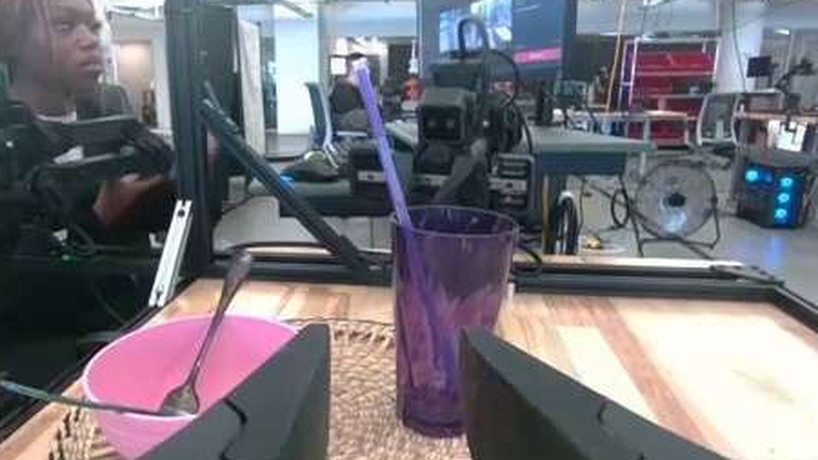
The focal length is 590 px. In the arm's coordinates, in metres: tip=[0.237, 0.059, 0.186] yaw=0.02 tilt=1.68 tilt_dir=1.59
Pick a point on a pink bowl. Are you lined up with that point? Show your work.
Pink bowl: at (139, 370)
Going straight down, the gripper lands: below the image
Gap right in the image ≈ -0.158 m
Gap up in the image ≈ 0.293 m
Image right, in the arm's axes = (cos(yaw), sin(yaw)) = (cos(0.02), sin(0.02)) = (1.000, 0.020)
Image up, in the arm's axes = (-sin(yaw), cos(yaw)) = (-0.020, 1.000)
Move = gap right × image right + gap up × image up = -0.158 × (1.000, 0.020) + 0.293 × (-0.020, 1.000) = (-0.164, 0.290) m
Goal = tip + move = (0.237, 0.059) + (-0.164, 0.290) = (0.073, 0.349) m
Length of the move = √((-0.164)² + 0.290²) = 0.333 m
Lined up (within 0.02 m)? 0.333 ≥ 0.02, so no
